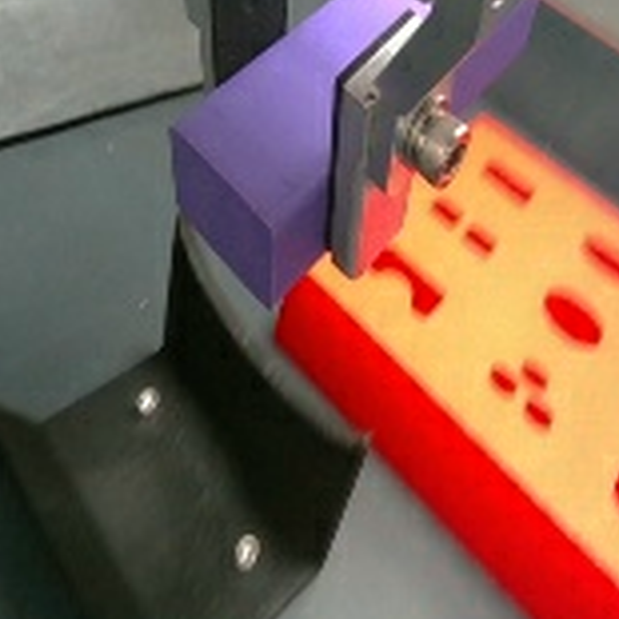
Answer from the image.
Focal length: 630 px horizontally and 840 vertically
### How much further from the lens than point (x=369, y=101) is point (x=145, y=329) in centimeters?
22.4 centimeters

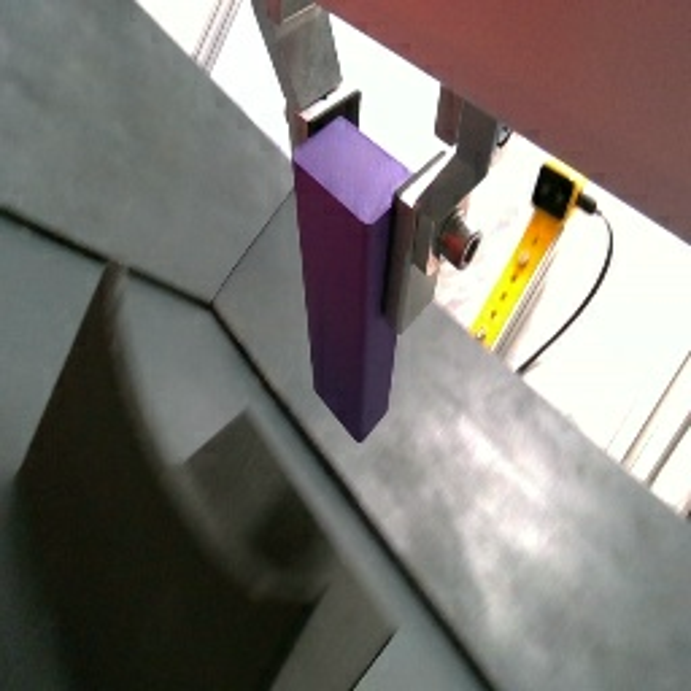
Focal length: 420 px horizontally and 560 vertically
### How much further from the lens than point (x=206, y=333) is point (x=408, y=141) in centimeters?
20.8 centimeters

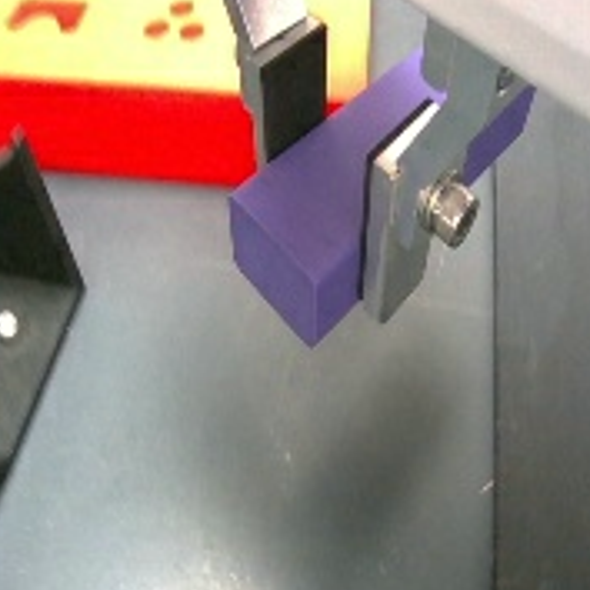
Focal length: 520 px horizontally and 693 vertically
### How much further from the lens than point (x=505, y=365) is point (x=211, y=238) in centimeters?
5.7 centimeters

